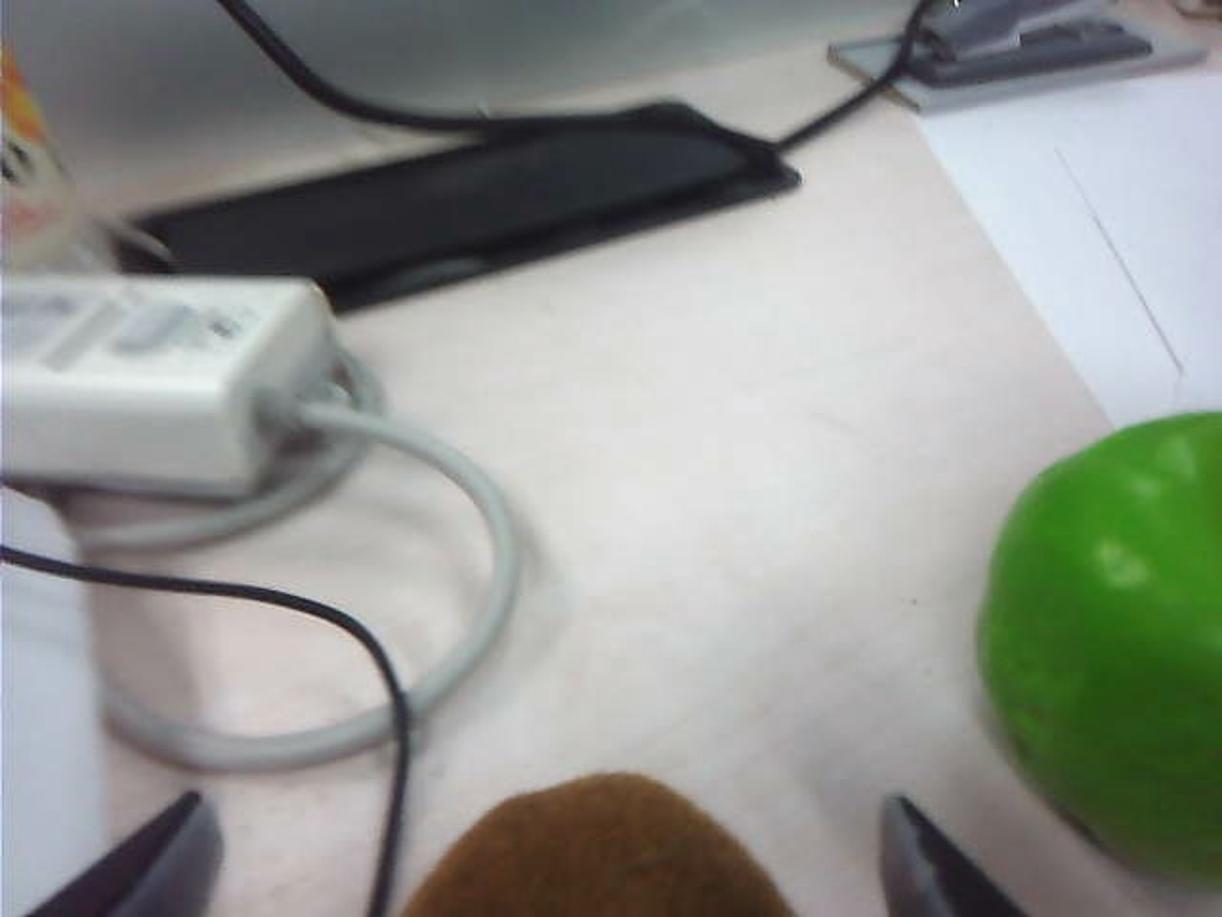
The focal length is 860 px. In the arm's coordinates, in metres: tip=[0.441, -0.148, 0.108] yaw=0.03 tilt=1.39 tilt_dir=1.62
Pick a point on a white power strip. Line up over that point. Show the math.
White power strip: at (163, 373)
Where the gripper would land: (567, 906)
Offset right in the image ≈ -0.103 m
Offset up in the image ≈ 0.121 m
Image right, in the arm's axes = (cos(yaw), sin(yaw)) = (cos(0.03), sin(0.03)) = (1.000, 0.030)
Image up, in the arm's axes = (-sin(yaw), cos(yaw)) = (-0.030, 1.000)
Move = offset right × image right + offset up × image up = -0.103 × (1.000, 0.030) + 0.121 × (-0.030, 1.000) = (-0.107, 0.118) m
New position = tip + move = (0.441, -0.148) + (-0.107, 0.118) = (0.334, -0.030) m
Distance to move = √((-0.107)² + 0.118²) = 0.159 m
Already lined up (within 0.02 m)? 0.159 ≥ 0.02, so no
